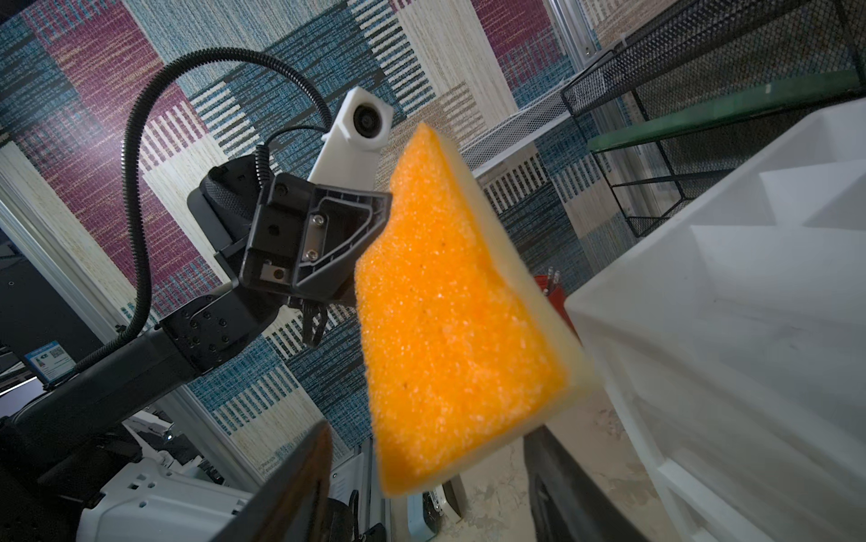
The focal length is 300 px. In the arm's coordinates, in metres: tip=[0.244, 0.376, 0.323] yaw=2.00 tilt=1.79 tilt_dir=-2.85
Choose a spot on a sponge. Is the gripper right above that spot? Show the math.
Sponge: pixel (431, 319)
Spot straight below the gripper: (430, 442)
Gap right in the picture ≈ 0.018 m
Gap up in the picture ≈ 0.006 m
Picture right, in the arm's axes = (cos(yaw), sin(yaw)) = (cos(2.00), sin(2.00)) = (-0.416, 0.909)
Picture up, in the arm's axes = (-sin(yaw), cos(yaw)) = (-0.909, -0.416)
Move = gap right · picture right + gap up · picture up = 0.018 · (-0.416, 0.909) + 0.006 · (-0.909, -0.416) = (-0.013, 0.014) m
Target = tip + move = (0.244, 0.376) + (-0.013, 0.014) = (0.231, 0.390) m
Length of the move = √((-0.013)² + 0.014²) = 0.019 m
Lined up (within 0.02 m)? 0.019 < 0.02, so yes
